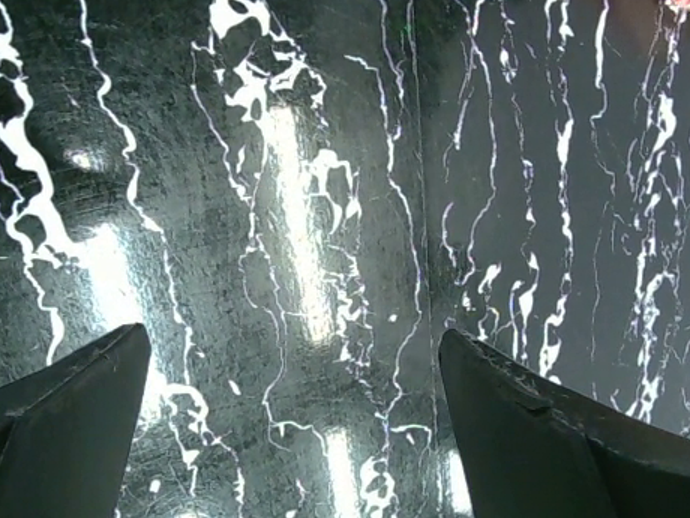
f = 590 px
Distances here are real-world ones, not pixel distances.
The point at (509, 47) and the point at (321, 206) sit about 15.1 cm from each other.
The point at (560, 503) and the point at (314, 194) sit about 21.8 cm from each other.
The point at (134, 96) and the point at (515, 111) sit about 22.9 cm from each other.
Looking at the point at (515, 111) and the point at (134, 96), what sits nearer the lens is the point at (134, 96).
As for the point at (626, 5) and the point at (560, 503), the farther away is the point at (626, 5).
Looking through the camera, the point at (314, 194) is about 28.7 cm away.
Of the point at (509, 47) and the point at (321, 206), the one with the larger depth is the point at (509, 47).
